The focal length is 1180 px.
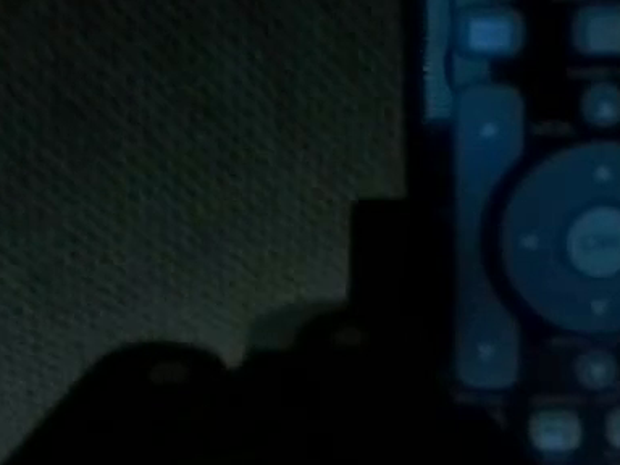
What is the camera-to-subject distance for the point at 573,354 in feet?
0.504

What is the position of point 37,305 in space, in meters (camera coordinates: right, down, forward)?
(-0.054, 0.014, 0.239)

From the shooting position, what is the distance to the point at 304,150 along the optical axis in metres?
0.236

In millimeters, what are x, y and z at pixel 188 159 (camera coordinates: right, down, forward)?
(-24, -15, 233)

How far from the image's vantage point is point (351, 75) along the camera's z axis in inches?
9.12

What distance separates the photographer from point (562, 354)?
154 millimetres

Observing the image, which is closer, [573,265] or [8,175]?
[573,265]

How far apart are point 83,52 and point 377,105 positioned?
58mm

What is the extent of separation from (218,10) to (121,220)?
45 mm

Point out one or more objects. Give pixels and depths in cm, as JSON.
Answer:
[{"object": "long black rectangular remote", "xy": [601, 29], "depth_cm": 14.1}]

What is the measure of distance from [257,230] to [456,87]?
0.335ft

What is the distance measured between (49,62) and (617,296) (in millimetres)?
122

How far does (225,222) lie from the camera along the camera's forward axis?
0.239 m

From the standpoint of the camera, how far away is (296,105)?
232 millimetres

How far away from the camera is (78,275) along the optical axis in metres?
0.238

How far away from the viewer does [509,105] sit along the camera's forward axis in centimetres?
14.4
